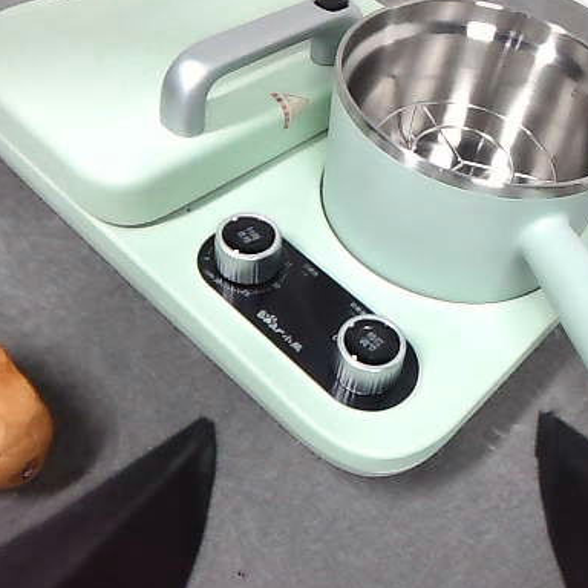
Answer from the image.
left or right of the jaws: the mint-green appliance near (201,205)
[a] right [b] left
b
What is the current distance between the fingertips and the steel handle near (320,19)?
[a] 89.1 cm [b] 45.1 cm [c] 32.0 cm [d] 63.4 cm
c
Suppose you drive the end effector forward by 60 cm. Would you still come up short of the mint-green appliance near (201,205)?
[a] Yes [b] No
b
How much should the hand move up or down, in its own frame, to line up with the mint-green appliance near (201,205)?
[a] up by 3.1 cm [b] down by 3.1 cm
b
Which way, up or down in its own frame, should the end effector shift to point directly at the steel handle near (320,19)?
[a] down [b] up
b
